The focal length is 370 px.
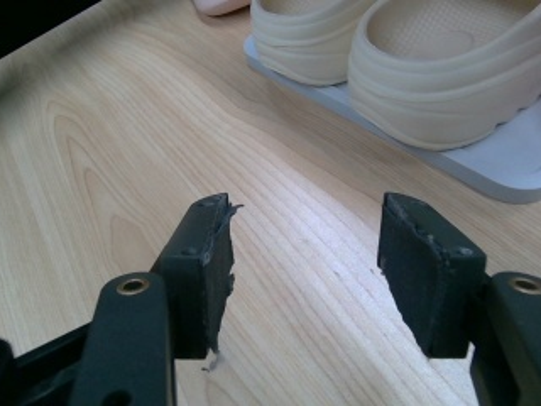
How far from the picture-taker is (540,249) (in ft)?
0.553

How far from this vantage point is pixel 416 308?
0.082 meters

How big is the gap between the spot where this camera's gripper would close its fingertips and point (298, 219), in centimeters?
9.8

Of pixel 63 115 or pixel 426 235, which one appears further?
pixel 63 115

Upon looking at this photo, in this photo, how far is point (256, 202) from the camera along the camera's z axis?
0.223 metres

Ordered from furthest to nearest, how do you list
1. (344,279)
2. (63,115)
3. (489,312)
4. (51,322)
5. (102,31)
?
(102,31) > (63,115) > (51,322) > (344,279) > (489,312)

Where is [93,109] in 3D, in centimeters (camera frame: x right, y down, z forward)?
(-15.3, -8.1, 32.0)

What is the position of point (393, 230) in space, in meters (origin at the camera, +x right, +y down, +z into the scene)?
(0.032, 0.007, 0.094)

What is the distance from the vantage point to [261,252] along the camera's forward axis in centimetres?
20.3

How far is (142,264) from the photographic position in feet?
0.716

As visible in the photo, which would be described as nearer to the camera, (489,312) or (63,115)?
(489,312)

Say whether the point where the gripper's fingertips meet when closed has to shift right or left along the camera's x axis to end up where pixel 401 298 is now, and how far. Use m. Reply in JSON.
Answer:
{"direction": "right", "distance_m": 0.022}

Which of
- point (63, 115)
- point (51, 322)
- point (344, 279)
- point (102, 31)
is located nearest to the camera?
point (344, 279)

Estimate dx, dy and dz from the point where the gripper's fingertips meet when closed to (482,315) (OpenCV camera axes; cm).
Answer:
(2.9, 1.5, -4.4)

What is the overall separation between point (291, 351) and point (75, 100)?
0.975ft

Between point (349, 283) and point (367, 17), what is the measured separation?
13.9cm

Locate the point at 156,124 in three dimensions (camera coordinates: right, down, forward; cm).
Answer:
(-8.9, -6.1, 28.8)

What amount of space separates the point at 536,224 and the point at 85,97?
1.161 ft

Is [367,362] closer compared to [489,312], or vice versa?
[489,312]

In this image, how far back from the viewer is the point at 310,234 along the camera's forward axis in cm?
20.2

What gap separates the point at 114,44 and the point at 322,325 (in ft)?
1.149

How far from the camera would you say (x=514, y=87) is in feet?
0.568

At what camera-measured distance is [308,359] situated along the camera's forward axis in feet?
0.548

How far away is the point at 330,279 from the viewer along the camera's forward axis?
0.608 feet

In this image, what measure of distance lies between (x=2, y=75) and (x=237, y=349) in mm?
408

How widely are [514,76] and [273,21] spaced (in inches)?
5.24

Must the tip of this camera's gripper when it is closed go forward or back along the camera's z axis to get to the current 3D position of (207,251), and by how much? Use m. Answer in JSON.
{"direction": "back", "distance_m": 0.037}
